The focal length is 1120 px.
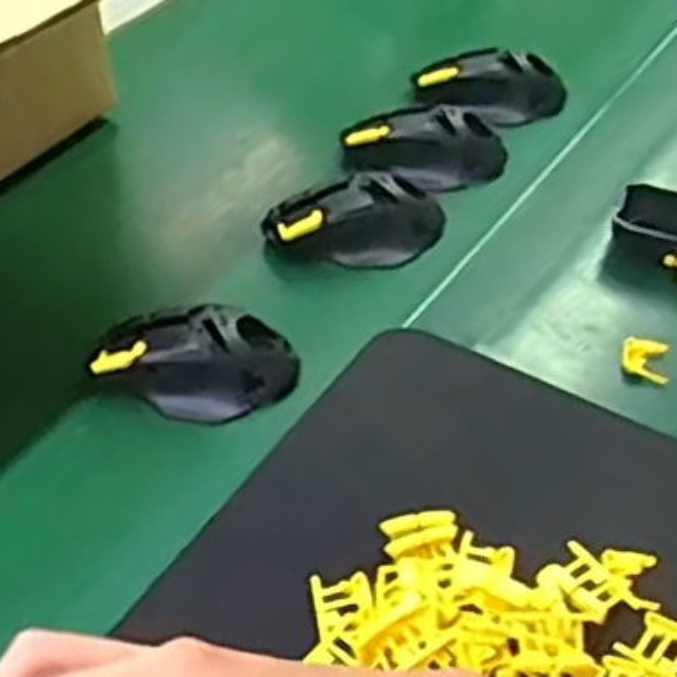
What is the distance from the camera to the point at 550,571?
51.5cm

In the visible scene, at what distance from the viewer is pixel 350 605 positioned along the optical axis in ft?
1.662

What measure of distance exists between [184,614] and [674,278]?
1.201 ft

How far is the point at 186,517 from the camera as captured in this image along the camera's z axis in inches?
25.73

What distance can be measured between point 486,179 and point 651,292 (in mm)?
164

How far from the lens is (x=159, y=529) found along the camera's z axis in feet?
2.153

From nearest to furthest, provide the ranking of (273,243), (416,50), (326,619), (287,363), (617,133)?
1. (326,619)
2. (287,363)
3. (273,243)
4. (617,133)
5. (416,50)

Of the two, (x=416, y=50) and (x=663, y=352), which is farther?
(x=416, y=50)

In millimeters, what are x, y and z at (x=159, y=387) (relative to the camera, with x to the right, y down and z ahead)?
(-100, 28, 626)

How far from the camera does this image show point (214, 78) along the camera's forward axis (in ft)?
5.622

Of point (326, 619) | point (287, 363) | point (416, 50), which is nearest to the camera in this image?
point (326, 619)

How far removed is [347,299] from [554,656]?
310 mm

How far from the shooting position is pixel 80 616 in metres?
0.660

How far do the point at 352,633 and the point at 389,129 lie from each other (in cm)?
39.9

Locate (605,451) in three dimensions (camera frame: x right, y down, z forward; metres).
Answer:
(0.151, 0.064, 0.625)

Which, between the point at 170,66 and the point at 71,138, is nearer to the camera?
the point at 71,138

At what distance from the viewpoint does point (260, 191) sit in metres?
0.811

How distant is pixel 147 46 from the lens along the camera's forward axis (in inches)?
67.97

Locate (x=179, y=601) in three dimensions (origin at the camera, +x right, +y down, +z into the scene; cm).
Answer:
(-9.3, 15.4, 64.8)

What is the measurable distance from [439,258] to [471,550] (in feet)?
0.839

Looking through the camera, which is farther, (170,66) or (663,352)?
(170,66)

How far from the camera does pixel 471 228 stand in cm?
74.0

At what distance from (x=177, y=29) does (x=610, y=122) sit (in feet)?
3.348
